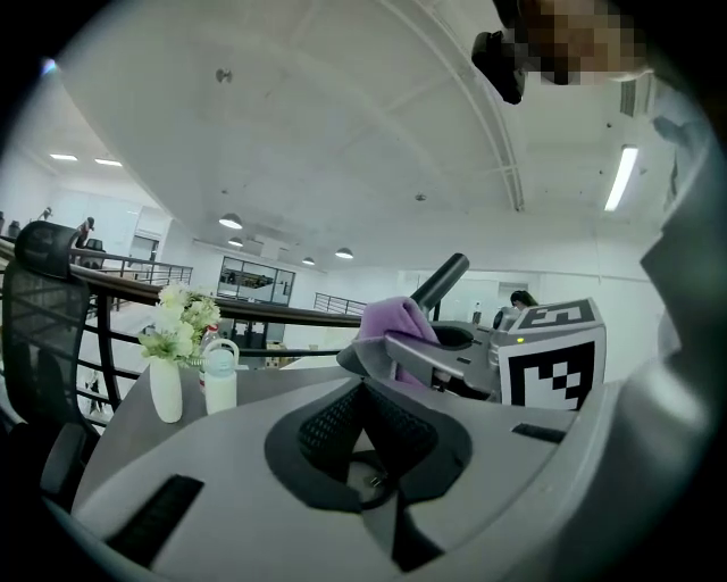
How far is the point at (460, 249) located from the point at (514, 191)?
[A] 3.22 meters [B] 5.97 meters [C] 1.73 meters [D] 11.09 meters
[C] 1.73 meters
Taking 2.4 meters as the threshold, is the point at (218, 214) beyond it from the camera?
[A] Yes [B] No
[A] Yes
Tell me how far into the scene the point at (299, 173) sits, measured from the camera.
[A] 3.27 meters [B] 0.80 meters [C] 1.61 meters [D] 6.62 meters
[A] 3.27 meters
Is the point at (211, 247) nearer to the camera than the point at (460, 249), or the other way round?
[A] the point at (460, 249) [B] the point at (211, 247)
[A] the point at (460, 249)
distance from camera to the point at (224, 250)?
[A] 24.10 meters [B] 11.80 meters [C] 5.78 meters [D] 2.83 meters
[C] 5.78 meters
